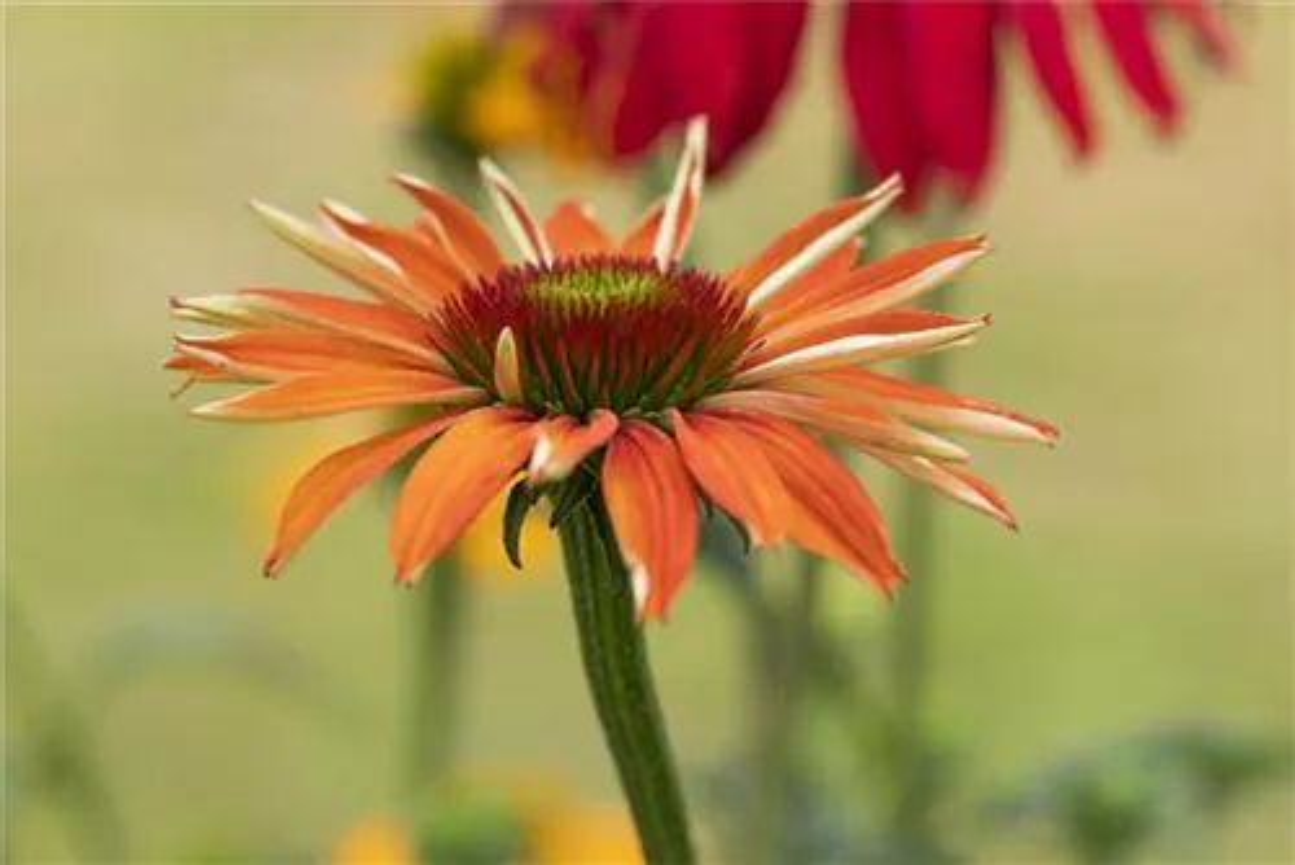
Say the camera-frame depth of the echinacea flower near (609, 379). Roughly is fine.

approximately 39 centimetres

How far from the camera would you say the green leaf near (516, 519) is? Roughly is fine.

approximately 38 centimetres

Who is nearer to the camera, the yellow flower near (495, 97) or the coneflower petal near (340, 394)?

the coneflower petal

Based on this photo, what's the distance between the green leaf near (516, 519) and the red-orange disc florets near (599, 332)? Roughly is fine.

approximately 2 centimetres

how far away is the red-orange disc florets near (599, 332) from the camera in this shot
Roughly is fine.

approximately 39 centimetres

